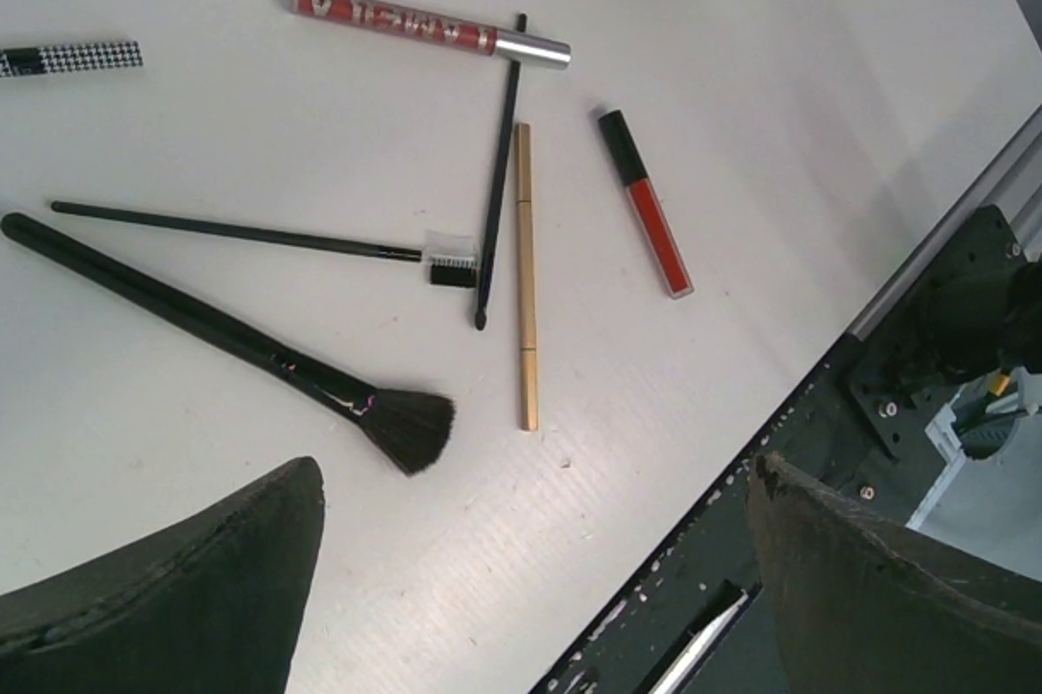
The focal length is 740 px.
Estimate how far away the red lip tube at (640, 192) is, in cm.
38.9
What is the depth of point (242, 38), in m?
0.318
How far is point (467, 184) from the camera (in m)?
0.359
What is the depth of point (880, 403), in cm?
46.1
